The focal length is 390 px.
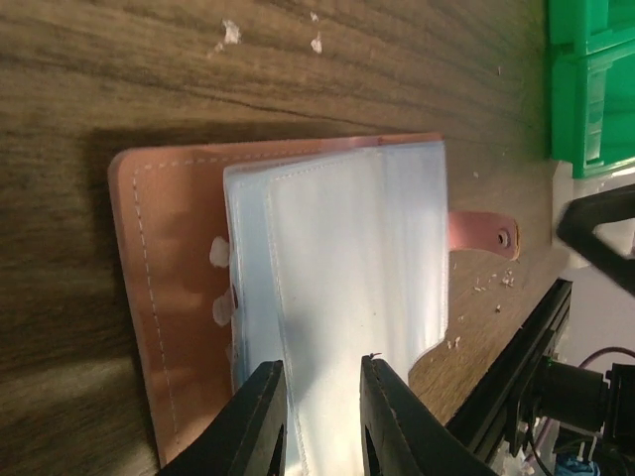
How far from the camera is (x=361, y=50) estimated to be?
13.6cm

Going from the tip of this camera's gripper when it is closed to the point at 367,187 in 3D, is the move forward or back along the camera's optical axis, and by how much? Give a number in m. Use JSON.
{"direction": "forward", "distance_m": 0.031}

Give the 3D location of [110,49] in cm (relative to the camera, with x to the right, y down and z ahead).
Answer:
(-4.1, -3.7, 7.4)

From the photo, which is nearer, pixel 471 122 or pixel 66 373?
pixel 66 373

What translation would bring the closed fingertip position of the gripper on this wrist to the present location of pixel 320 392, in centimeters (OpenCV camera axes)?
(-0.1, 1.0, 1.9)

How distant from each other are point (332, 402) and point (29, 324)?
0.083 metres

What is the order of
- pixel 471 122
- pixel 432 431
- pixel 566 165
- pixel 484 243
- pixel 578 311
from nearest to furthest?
pixel 432 431 < pixel 484 243 < pixel 471 122 < pixel 566 165 < pixel 578 311

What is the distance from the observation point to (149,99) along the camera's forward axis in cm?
8.1

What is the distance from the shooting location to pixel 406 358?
167 millimetres

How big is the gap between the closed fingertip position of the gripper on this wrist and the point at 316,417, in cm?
2.4

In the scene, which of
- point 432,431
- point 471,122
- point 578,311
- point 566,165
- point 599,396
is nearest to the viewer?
point 432,431

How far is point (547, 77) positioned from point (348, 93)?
33.2 cm

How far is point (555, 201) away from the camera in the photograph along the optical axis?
44.7cm

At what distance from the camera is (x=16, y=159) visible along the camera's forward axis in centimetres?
6.4

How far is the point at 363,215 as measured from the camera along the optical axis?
125 mm

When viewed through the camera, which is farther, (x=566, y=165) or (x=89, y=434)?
(x=566, y=165)

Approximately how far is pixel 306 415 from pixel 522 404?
352 mm

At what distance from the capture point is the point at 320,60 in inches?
4.75

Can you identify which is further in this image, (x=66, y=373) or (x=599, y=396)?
(x=599, y=396)

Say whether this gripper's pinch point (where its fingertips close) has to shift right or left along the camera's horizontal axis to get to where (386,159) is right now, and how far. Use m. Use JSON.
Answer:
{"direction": "right", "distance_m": 0.022}

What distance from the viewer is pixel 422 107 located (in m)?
0.176

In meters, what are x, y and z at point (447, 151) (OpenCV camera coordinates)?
(0.067, -0.048, 0.204)

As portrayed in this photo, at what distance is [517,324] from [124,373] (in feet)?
1.250

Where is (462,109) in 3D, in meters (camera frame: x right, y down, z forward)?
(0.078, -0.073, 0.215)

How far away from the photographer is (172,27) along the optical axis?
8.3 centimetres

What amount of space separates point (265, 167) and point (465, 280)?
19.1cm
